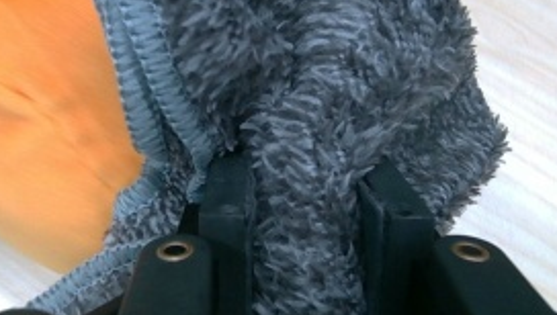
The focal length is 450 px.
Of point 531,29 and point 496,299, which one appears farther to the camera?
point 531,29

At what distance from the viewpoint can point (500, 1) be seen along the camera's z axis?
0.764ft

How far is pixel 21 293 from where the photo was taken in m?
0.17

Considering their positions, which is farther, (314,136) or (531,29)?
(531,29)

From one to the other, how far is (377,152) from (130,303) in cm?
5.7

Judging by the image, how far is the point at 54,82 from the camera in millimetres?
87

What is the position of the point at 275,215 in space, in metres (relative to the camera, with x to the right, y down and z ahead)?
(-0.001, 0.011, 0.082)

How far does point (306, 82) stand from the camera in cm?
8.5

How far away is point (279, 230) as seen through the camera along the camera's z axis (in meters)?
0.08

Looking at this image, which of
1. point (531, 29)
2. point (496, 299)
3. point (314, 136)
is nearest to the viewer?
point (496, 299)

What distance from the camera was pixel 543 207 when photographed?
0.20 m

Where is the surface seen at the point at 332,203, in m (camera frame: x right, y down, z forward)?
(0.010, 0.008, 0.083)

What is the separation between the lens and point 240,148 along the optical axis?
9.0 centimetres

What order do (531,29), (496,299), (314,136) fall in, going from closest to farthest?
(496,299) < (314,136) < (531,29)

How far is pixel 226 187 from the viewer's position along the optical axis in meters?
0.08

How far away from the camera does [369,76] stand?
87 millimetres

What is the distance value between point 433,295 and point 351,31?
49mm

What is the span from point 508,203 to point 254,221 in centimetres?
16.0

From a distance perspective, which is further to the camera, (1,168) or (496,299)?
(1,168)

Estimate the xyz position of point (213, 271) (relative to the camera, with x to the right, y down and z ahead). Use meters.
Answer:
(-0.010, 0.017, 0.065)

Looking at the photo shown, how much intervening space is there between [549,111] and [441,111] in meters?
0.14

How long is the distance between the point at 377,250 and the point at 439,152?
0.05 meters
